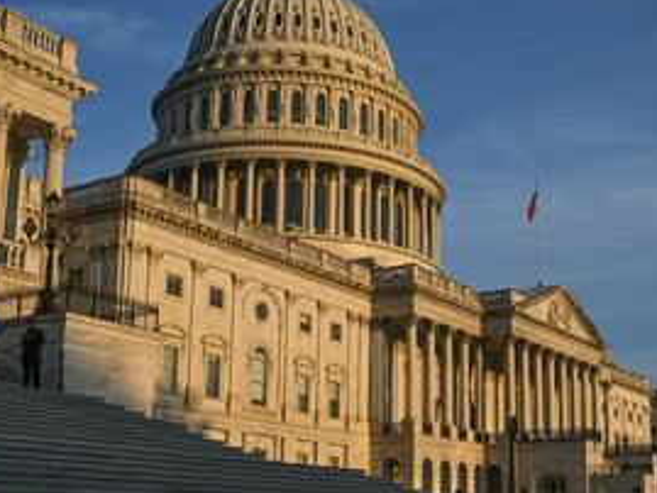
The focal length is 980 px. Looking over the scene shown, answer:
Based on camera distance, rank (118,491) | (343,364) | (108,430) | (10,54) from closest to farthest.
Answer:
1. (118,491)
2. (108,430)
3. (10,54)
4. (343,364)

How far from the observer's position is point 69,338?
102ft

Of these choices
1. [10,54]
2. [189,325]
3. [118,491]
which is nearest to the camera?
[118,491]

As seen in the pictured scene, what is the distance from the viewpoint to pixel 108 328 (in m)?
32.4

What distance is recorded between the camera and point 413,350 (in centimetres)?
6942

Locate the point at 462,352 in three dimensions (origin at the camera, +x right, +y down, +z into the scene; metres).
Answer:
(10.44, 8.26, 75.41)

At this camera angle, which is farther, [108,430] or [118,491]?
[108,430]

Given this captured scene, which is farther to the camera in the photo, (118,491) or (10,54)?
(10,54)

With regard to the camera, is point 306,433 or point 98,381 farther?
point 306,433

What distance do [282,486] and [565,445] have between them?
52570mm

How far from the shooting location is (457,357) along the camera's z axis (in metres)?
76.8

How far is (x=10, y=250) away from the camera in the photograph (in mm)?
38189

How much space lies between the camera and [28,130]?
47.1 m

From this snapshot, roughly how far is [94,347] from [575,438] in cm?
5115

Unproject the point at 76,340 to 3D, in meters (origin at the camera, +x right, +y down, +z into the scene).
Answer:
(-7.71, 2.94, 31.22)

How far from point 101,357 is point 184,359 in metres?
22.2

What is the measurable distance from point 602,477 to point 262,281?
31.5 meters

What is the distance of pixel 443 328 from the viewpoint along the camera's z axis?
72707 mm

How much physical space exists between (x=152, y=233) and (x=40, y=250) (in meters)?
10.7

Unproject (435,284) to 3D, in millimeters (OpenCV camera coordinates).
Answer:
(7930, 2801, 71841)

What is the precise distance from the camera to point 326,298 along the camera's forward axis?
65690 mm

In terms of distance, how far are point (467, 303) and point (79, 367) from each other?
1877 inches

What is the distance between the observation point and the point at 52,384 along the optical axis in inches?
1200
